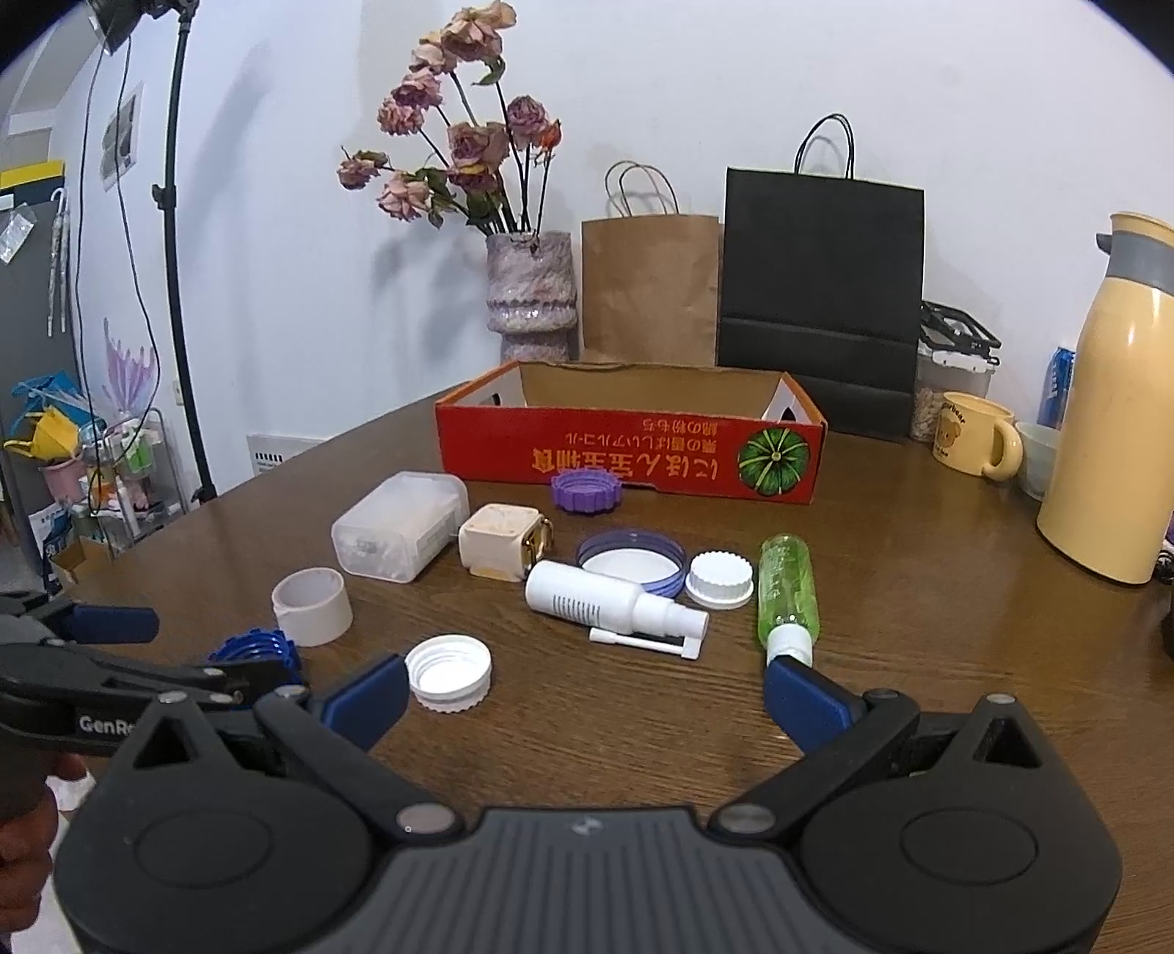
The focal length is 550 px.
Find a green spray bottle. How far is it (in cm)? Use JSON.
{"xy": [789, 591], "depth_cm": 27.0}
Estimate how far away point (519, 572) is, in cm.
33.0
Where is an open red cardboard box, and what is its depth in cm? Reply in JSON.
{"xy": [632, 456], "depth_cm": 44.4}
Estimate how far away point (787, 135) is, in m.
0.581
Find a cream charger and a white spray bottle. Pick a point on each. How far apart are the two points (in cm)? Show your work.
Cream charger: at (503, 541), depth ≈ 32.4 cm
White spray bottle: at (613, 600), depth ≈ 27.5 cm
Offset across the image ≈ 7.0 cm
Depth offset = 32.4 − 27.5 = 4.9 cm
Straight-line distance = √(offset across the image² + depth offset²) = √(7.0² + 4.9²) = 8.5 cm
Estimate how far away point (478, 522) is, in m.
0.338
